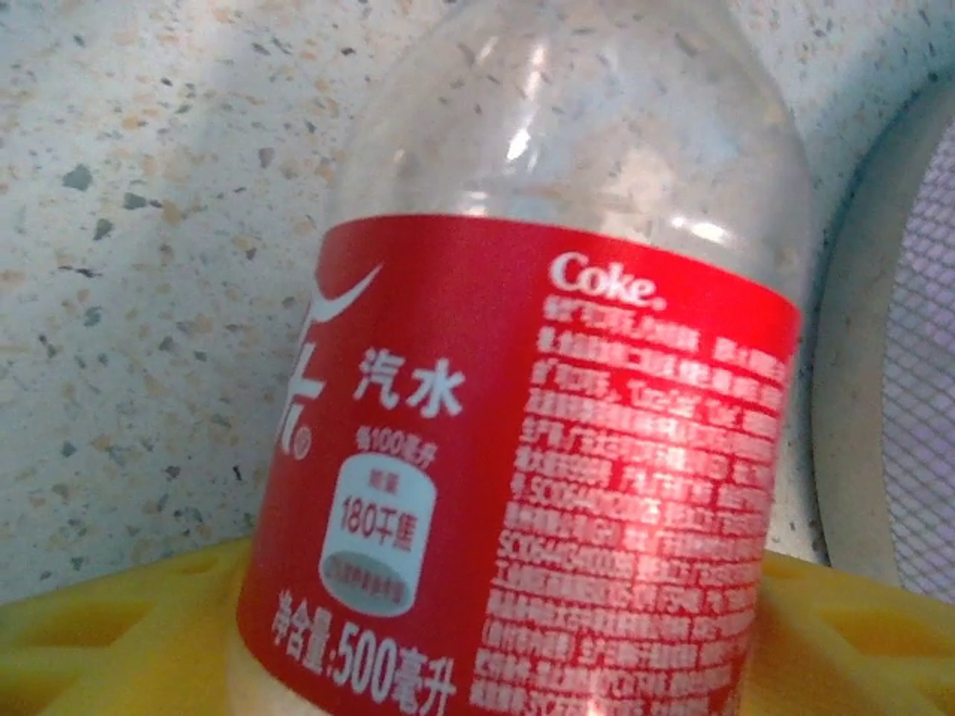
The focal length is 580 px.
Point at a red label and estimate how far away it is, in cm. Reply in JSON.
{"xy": [515, 510], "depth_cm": 5.5}
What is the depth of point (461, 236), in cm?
6.1
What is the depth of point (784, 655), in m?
0.07
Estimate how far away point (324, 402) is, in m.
0.07
